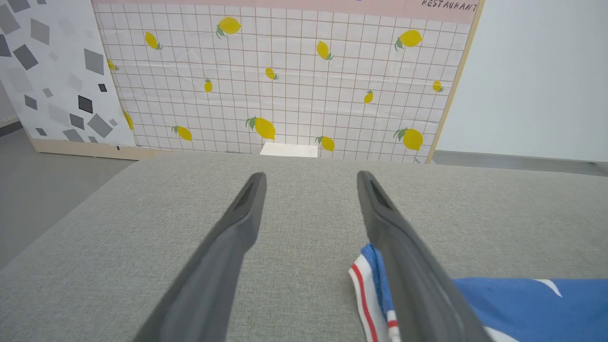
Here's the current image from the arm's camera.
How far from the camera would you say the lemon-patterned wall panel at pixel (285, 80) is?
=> approx. 0.837 m
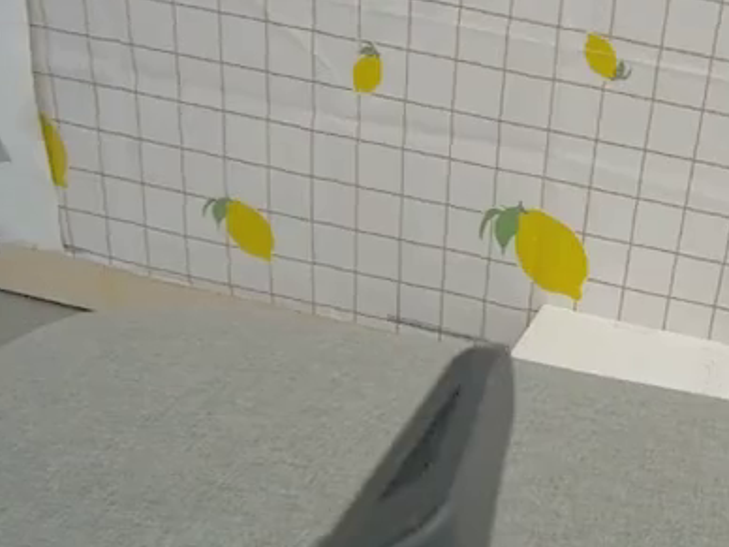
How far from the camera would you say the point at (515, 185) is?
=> approx. 0.957 m
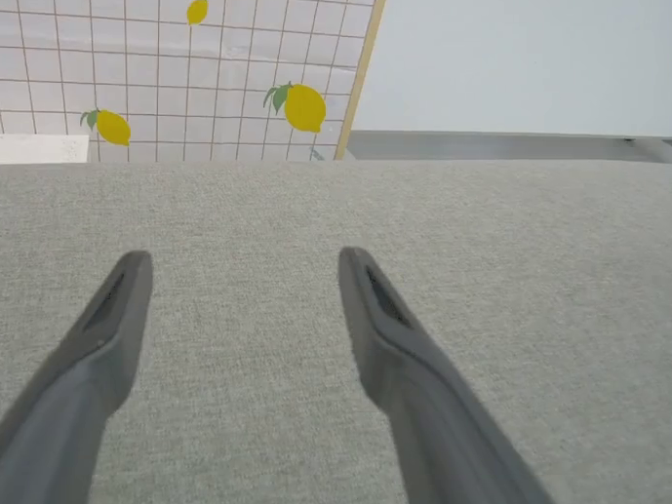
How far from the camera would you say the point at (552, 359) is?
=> approx. 0.232 m
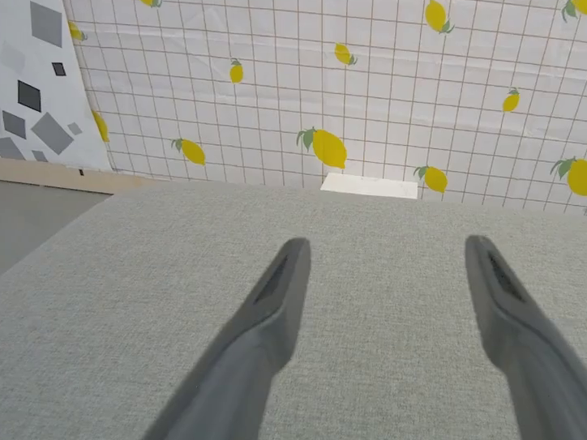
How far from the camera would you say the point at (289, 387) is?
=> approx. 0.223 m
